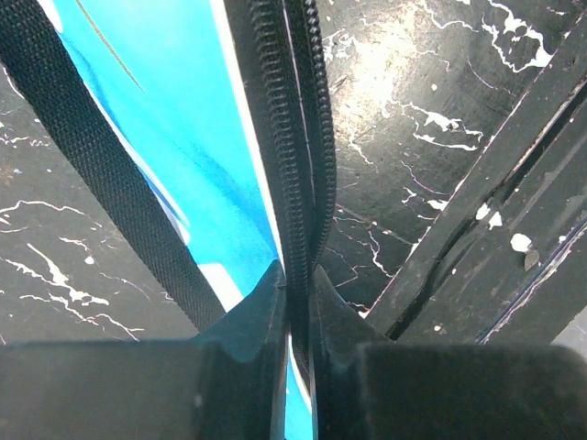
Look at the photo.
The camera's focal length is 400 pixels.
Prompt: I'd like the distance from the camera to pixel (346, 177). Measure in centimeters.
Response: Estimated at 25.5 cm.

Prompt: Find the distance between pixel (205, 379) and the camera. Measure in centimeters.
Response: Looks like 3.2 cm.

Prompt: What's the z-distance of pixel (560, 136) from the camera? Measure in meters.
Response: It's roughly 0.256 m from the lens.

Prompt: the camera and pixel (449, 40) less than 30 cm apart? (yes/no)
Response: yes

